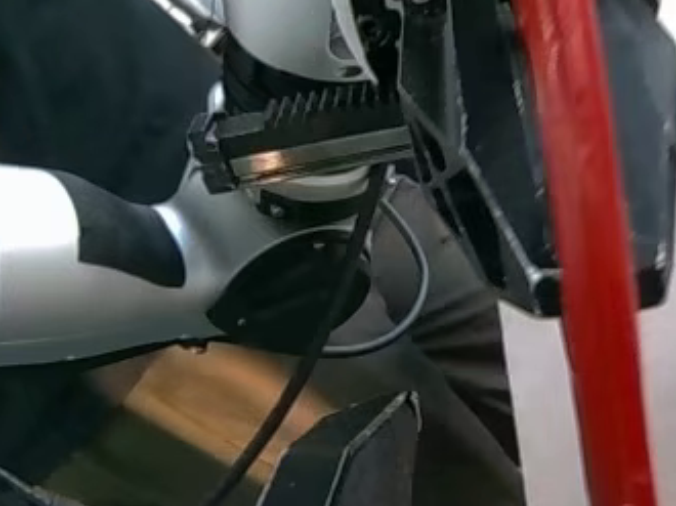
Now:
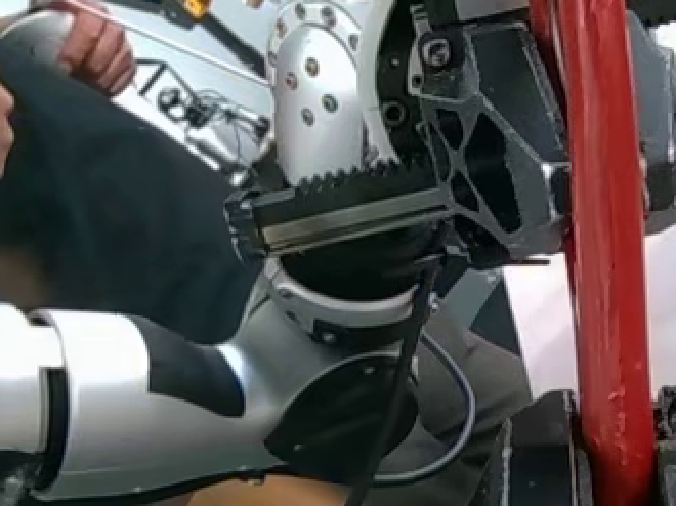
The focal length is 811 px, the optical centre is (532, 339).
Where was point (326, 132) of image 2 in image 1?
out of view
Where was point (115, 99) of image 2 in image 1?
out of view
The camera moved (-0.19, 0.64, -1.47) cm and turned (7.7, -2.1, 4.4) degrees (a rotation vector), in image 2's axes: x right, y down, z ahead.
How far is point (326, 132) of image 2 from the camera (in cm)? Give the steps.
Match in image 1: out of view, so can't triangulate
Depth by eye ≈ 24.8 cm
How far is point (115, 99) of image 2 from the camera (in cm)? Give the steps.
Match in image 1: out of view, so can't triangulate
Depth by eye ≈ 91.1 cm
